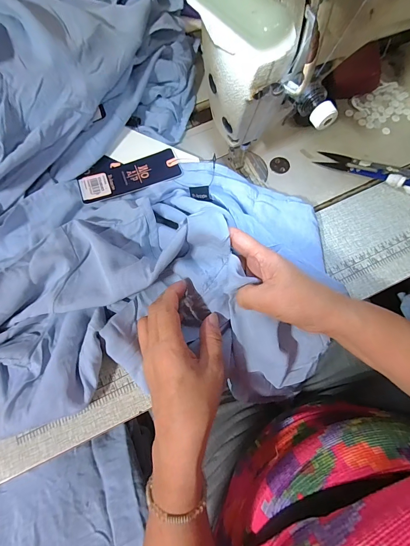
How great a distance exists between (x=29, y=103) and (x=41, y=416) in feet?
1.022

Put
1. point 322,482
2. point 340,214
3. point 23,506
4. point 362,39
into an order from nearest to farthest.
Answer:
point 362,39 → point 322,482 → point 340,214 → point 23,506

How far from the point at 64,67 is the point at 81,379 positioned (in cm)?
31.4

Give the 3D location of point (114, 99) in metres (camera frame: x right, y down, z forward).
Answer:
(-0.107, -0.204, 0.351)

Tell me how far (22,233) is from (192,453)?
29.7 cm

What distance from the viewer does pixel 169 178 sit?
14.19 inches

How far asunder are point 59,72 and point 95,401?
336 millimetres

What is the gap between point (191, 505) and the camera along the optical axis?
0.236 m

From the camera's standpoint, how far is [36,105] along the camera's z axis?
311 mm

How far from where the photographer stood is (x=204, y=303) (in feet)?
0.942

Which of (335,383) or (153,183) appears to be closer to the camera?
(153,183)

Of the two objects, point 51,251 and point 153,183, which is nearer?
point 51,251

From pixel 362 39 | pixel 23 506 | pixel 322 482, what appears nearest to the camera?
pixel 362 39

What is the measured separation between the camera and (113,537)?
35.7 centimetres

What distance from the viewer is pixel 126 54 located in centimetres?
33.9

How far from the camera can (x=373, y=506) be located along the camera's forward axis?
0.230 m

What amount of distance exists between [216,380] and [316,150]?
30.8cm

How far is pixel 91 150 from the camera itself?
13.89 inches

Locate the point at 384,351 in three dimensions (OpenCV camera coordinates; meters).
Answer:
(0.158, 0.069, 0.262)

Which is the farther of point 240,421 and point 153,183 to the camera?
point 240,421

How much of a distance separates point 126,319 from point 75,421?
0.111 metres

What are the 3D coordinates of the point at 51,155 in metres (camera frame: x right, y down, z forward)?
(-0.171, -0.131, 0.333)

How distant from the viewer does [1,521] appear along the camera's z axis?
15.09 inches
